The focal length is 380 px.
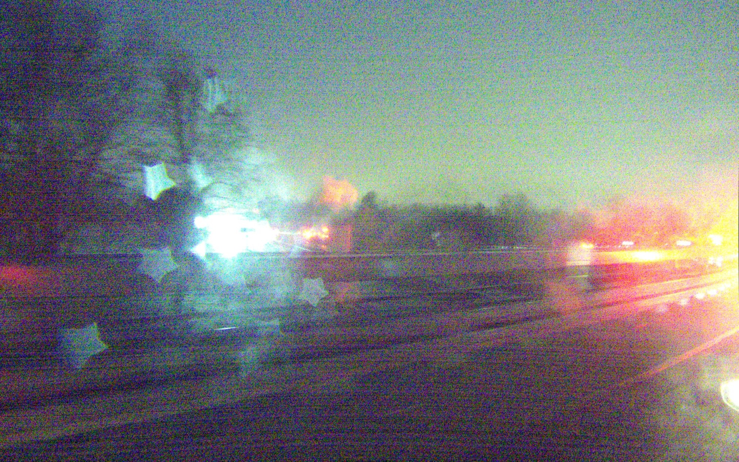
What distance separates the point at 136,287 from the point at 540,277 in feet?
12.6

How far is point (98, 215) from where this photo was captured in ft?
58.5

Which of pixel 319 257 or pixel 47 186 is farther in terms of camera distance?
pixel 47 186

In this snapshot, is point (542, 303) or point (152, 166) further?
point (152, 166)

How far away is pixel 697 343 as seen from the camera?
5.68m

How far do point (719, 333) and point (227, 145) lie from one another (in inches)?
714

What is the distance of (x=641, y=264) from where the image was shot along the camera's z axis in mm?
5755

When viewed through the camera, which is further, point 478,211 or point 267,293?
point 478,211

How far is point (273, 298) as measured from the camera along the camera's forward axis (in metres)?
2.56

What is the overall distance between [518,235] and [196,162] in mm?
48419

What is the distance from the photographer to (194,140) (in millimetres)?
19888

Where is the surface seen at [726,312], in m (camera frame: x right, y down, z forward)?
(7.43, 1.58, 7.94)

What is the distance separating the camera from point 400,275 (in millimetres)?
3123

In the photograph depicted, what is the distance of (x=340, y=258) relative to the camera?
13.2 ft

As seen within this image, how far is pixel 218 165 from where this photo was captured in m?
18.7

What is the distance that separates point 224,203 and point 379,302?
15.6 metres

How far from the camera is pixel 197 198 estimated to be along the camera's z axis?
19.3m

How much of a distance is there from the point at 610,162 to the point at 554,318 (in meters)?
1.69

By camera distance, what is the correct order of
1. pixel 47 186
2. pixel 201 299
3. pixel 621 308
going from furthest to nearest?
pixel 47 186
pixel 621 308
pixel 201 299

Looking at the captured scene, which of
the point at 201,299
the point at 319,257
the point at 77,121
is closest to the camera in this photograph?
the point at 201,299

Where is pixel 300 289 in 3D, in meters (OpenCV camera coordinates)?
(-0.50, 0.38, 2.66)

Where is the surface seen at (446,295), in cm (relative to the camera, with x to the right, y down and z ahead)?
(73, 59, 373)

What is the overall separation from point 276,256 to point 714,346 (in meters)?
6.65
